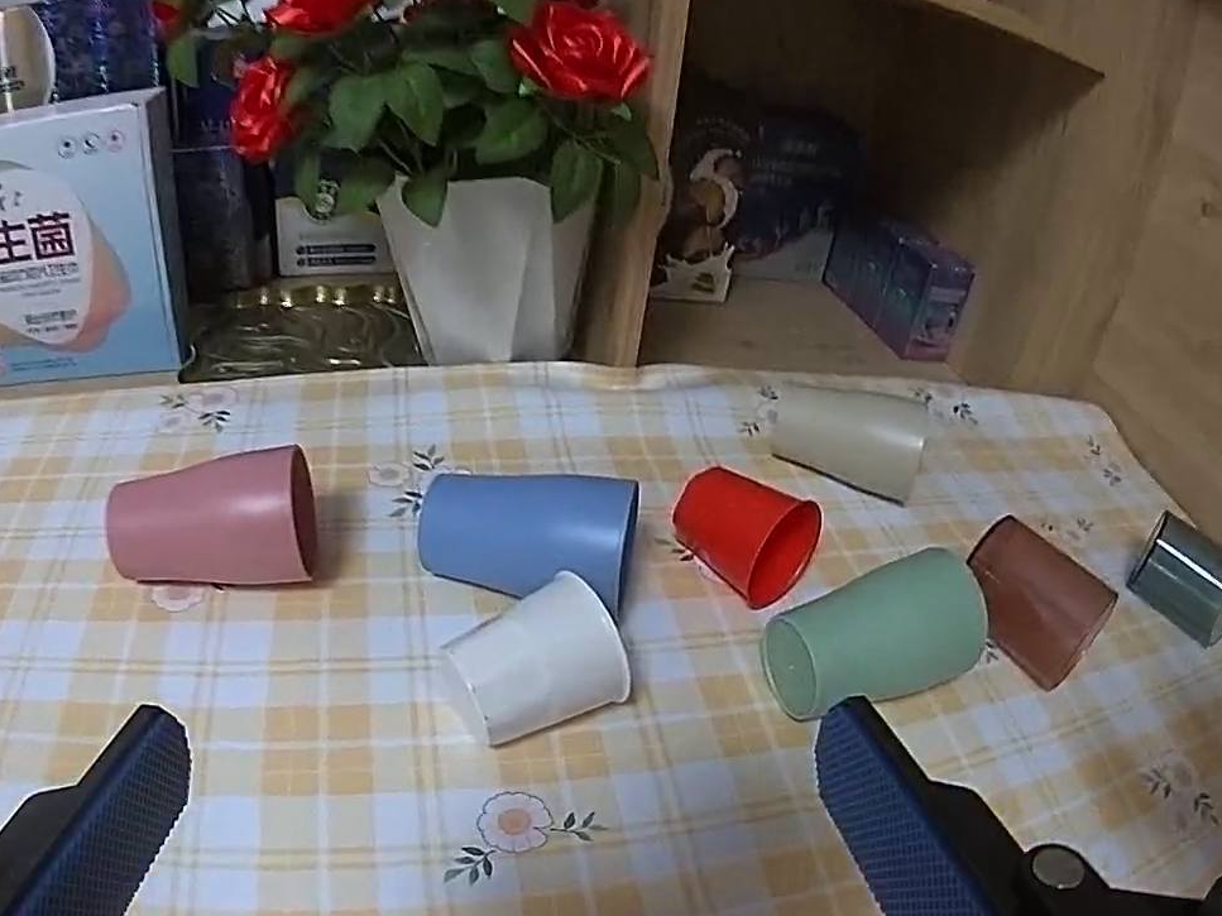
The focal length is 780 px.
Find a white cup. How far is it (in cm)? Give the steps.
Position in the image: (549, 661)
Opposite edges: (461, 719), (614, 623)
Apparent span = √((614 - 461)² + (719 - 623)²) = 181 px
Physical span ≈ 7.6 cm
Depth = focal length · physical span / apparent span = 780 · 7.6 / 181 = 32.8 cm
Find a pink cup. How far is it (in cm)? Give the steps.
Position in the image: (233, 518)
Opposite edges: (203, 462), (219, 584)
Apparent span = √((219 - 203)² + (584 - 462)²) = 123 px
Physical span ≈ 6.2 cm
Depth = focal length · physical span / apparent span = 780 · 6.2 / 123 = 39.3 cm
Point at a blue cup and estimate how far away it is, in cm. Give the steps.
Position in the image: (506, 536)
Opposite edges: (422, 511), (630, 549)
Apparent span = √((630 - 422)² + (549 - 511)²) = 211 px
Physical span ≈ 10.5 cm
Depth = focal length · physical span / apparent span = 780 · 10.5 / 211 = 38.8 cm
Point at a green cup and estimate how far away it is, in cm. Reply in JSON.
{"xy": [906, 627], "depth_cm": 32.9}
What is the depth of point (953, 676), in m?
0.346
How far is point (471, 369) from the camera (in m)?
0.578
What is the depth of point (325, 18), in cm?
34.5
